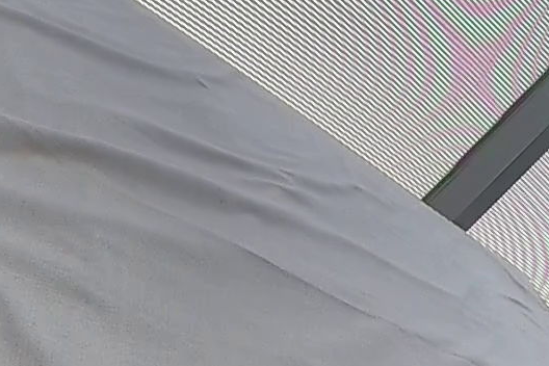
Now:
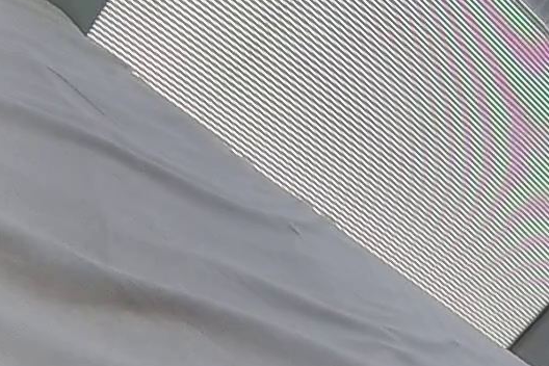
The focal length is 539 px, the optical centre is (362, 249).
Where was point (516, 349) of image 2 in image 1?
[430, 200]
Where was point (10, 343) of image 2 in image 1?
out of view
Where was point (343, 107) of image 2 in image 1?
out of view
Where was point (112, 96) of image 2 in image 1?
out of view
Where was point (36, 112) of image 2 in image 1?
out of view
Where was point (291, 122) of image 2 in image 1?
out of view
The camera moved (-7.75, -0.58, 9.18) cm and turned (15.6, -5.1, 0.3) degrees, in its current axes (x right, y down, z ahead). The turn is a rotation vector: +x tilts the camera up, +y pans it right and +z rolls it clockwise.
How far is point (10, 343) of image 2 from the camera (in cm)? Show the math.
Match in image 1: out of view, so can't triangulate
Depth by eye ~ 24.3 cm
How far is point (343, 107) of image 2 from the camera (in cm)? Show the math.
Match in image 1: out of view, so can't triangulate
Depth by eye ~ 114.4 cm
